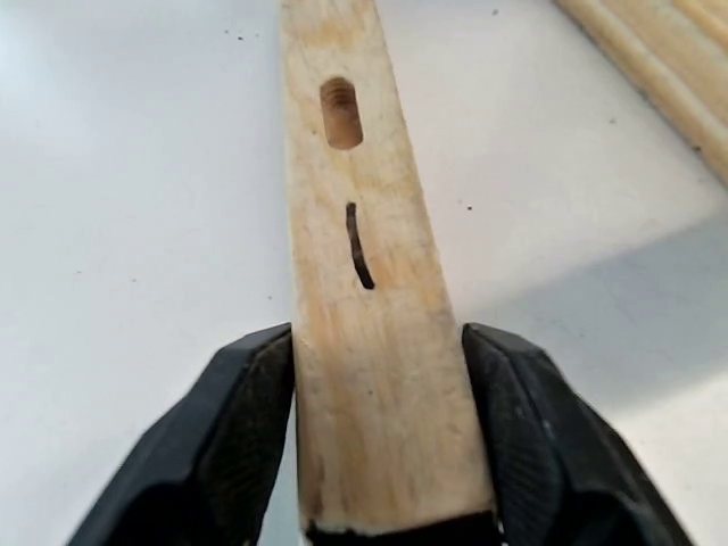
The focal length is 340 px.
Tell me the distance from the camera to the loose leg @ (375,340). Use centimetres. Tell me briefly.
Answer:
About 8.2 cm from the camera.
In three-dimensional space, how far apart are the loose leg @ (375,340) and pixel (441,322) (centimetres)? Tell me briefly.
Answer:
Estimated: 1.7 cm.
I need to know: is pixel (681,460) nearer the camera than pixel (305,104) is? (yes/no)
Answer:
yes
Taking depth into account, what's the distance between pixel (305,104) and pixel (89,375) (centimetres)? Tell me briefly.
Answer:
Just about 10.8 cm.
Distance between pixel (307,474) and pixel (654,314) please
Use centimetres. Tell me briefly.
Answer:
It's about 10.4 cm.
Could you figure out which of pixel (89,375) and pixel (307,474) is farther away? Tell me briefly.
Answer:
Pixel (89,375) is further away.
